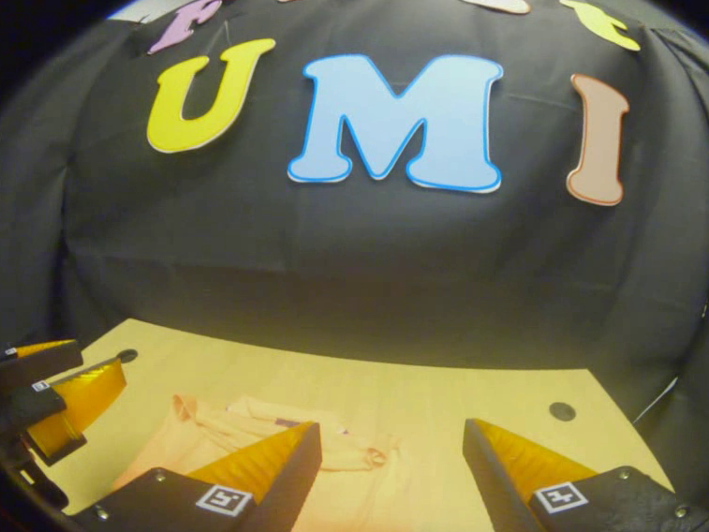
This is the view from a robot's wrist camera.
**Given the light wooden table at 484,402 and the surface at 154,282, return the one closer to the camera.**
The light wooden table at 484,402

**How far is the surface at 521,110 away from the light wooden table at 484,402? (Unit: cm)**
Roughly 56.2 cm

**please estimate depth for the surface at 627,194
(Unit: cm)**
Roughly 37.7 cm

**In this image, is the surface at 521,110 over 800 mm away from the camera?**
No

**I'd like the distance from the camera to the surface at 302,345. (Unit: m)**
Roughly 0.543 m

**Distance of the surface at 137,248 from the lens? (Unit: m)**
Roughly 0.557 m

